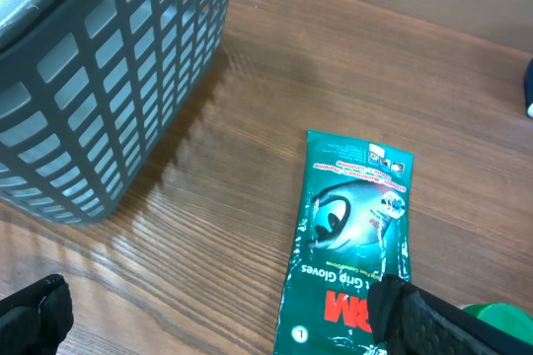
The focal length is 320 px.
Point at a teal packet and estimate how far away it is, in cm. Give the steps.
Location: (349, 246)
Endpoints: (293, 242), (409, 261)
Size in the image = √((409 - 293)² + (261 - 242)²) = 118 px
Physical size ≈ 12.9 cm
Distance = focal length × physical size / size in the image = 320 × 12.9 / 118 = 35.0 cm
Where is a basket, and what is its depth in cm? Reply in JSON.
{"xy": [49, 89], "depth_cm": 16.4}
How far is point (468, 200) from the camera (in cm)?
40.8
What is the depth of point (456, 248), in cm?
37.8
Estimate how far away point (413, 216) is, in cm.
39.3
